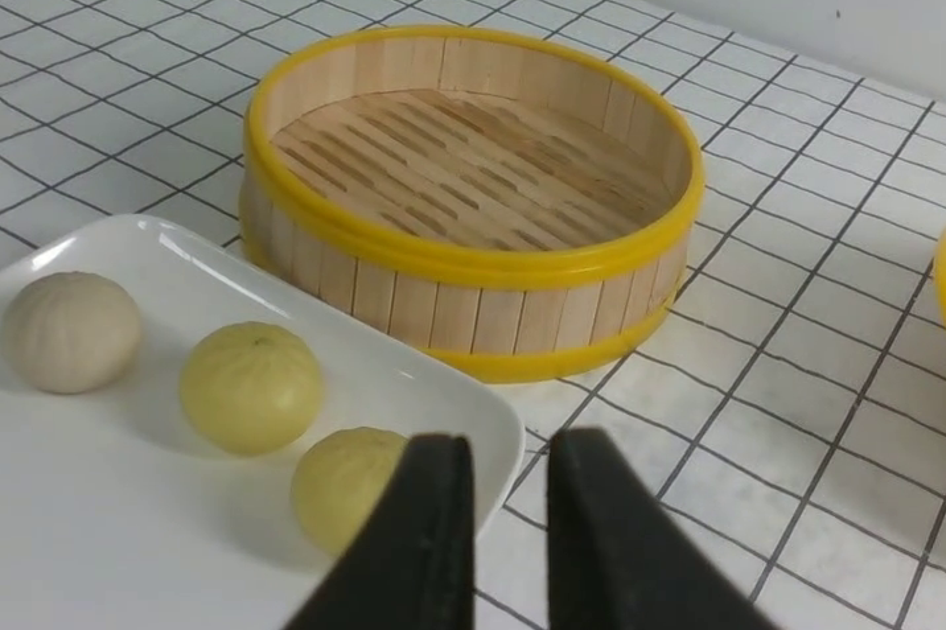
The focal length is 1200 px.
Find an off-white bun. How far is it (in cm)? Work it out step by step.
Position in the image: (72, 329)
Opposite edges: (71, 272), (71, 392)
Size in the image = 392 - 272 = 120 px
Real size ~ 4.8 cm
Distance from the camera = focal length * real size / size in the image = 1200 * 4.8 / 120 = 48.0 cm
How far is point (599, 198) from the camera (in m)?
0.588
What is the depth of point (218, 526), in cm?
43.7
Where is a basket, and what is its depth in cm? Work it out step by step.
Position in the image: (471, 190)
Opposite edges: (261, 83), (678, 287)
Size in the image = sqrt((678 - 261)**2 + (287 - 83)**2) = 464 px
Real size ~ 22.1 cm
Distance from the camera = focal length * real size / size in the image = 1200 * 22.1 / 464 = 57.2 cm
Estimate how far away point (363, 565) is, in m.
0.089
